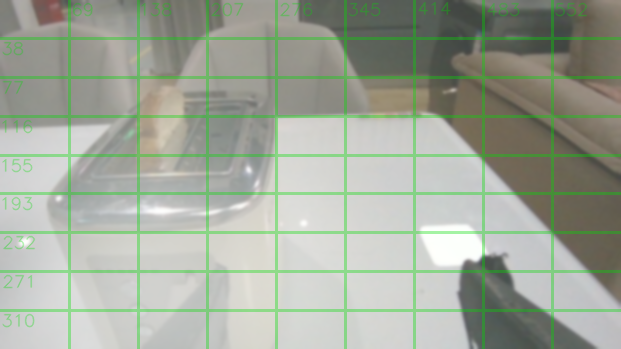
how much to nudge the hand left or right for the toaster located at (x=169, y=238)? left: 8.5 cm
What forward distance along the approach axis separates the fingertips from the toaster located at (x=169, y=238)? 12.5 cm
